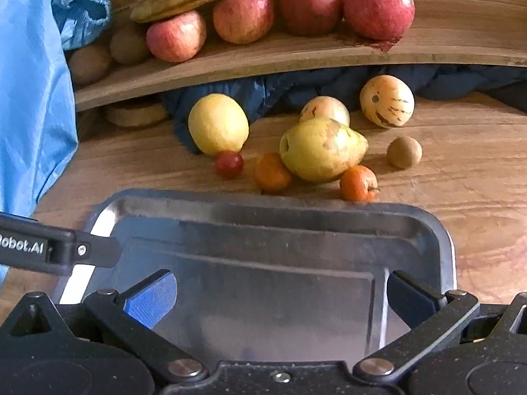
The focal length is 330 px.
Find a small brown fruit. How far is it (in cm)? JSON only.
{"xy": [404, 152], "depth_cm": 25.0}
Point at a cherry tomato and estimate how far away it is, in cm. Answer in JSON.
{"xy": [229, 163], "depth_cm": 28.0}
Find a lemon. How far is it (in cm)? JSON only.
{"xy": [218, 123], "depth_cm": 27.2}
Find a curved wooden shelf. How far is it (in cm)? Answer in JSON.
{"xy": [473, 38], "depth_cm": 26.7}
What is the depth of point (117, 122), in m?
0.366
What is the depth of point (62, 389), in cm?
4.1
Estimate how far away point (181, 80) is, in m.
0.303
